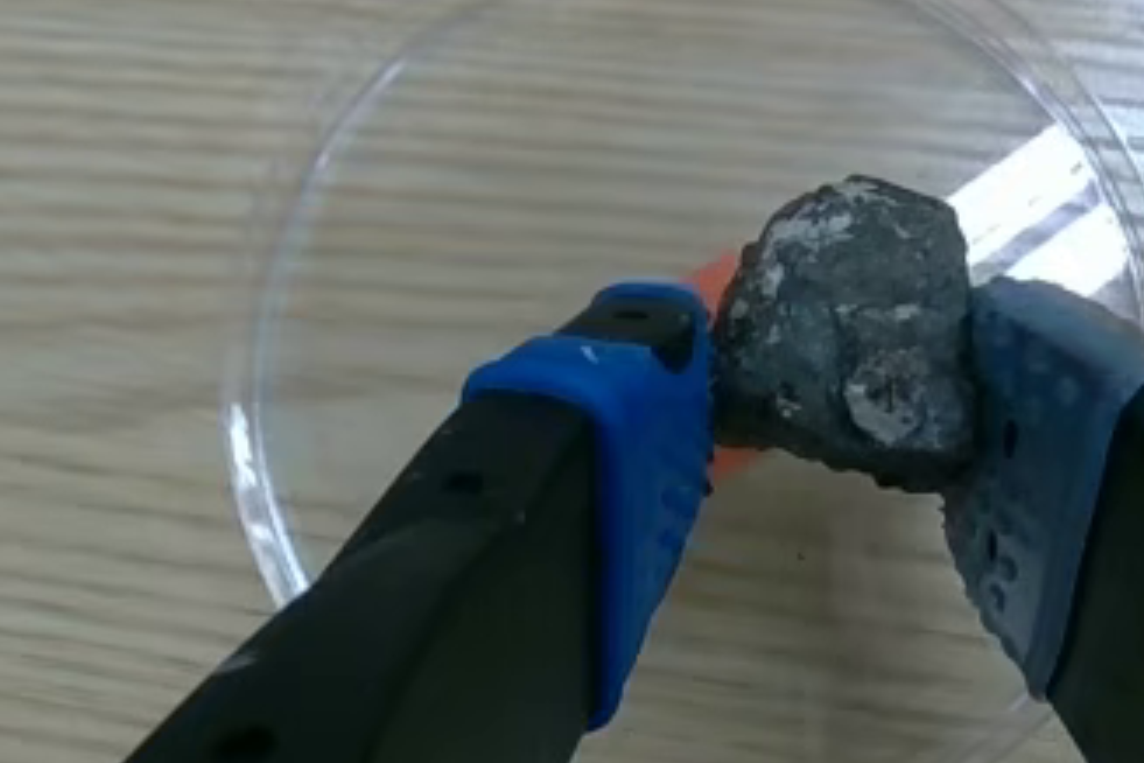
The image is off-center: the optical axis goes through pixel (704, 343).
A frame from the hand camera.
Give the position of the mineral in the camera frame (x forward, y left, z up), in millimetres.
134, -14, 1
